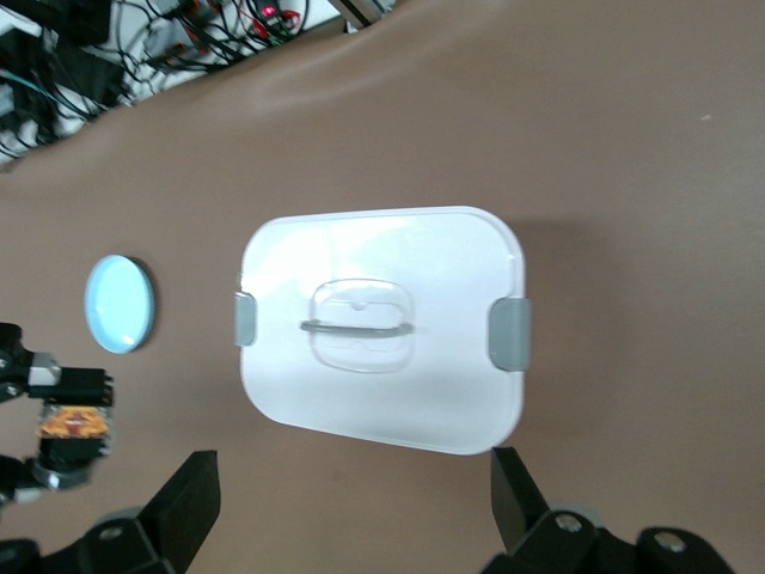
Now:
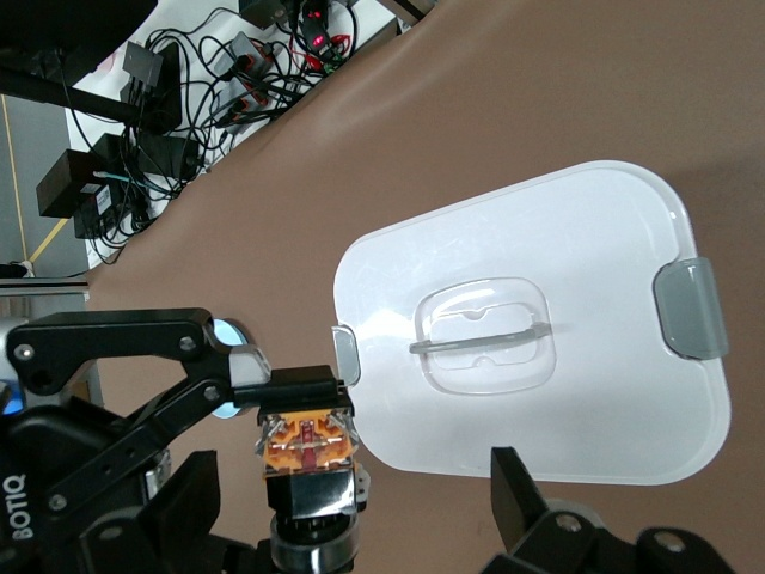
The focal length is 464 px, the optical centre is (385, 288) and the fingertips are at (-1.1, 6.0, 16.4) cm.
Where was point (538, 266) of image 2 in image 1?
[413, 278]
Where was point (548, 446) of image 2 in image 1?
[393, 418]
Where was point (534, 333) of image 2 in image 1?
[399, 331]
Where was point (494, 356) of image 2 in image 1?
[367, 343]
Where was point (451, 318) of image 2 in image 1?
[340, 305]
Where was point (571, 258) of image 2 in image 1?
[437, 278]
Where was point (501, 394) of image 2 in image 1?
[367, 372]
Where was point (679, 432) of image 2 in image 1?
[482, 420]
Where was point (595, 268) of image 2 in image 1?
[452, 290]
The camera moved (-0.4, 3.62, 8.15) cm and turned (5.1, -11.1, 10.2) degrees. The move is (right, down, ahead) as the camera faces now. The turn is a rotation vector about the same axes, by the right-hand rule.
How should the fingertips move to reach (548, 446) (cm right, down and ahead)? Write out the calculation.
Match in image 1: (393, 418)
Lens distortion: small
Without the rotation = (393, 418) rotated by (-5.1, 11.1, -10.2) degrees = (514, 456)
Parallax in x = 514 - 548 = -34 px
Pixels from centre = 514 - 385 = 129 px
Depth = (focal length × move right - pixels from centre × move ahead) / parallax = (464 × (-0.4) - 129 × 8.15) / (-34) = (-185.6 - 1051.35) / (-34) = -1236.95 / (-34) = 36.4 cm
Right of the camera = (x - centre x) × depth / focal length = (548 - 385) × 36.4 / 464 = 12.8 cm
Down from the camera = (y - centre y) × depth / focal length = (446 - 288) × 36.4 / 464 = 12.4 cm
Offset = (right, down, depth) - fingertips = (12.8, 12.4, 36.4) - (-1.1, 6.0, 16.4) = (13.9, 6.4, 20.0) cm
If I closed now, would that point be between the fingertips? no
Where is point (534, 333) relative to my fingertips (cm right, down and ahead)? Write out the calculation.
Match in image 1: (399, 331)
Lens distortion: small
Without the rotation = (399, 331) rotated by (-5.1, 11.1, -10.2) degrees = (503, 363)
Parallax in x = 503 - 534 = -31 px
Pixels from centre = 503 - 385 = 118 px
Depth = (focal length × move right - pixels from centre × move ahead) / parallax = (464 × (-0.4) - 118 × 8.15) / (-31) = (-185.6 - 961.7) / (-31) = -1147.3 / (-31) = 37.0 cm
Right of the camera = (x - centre x) × depth / focal length = (534 - 385) × 37.0 / 464 = 11.9 cm
Down from the camera = (y - centre y) × depth / focal length = (333 - 288) × 37.0 / 464 = 3.6 cm
Offset = (right, down, depth) - fingertips = (11.9, 3.6, 37.0) - (-1.1, 6.0, 16.4) = (13.0, -2.4, 20.6) cm
If I closed now, would that point be between the fingertips? no
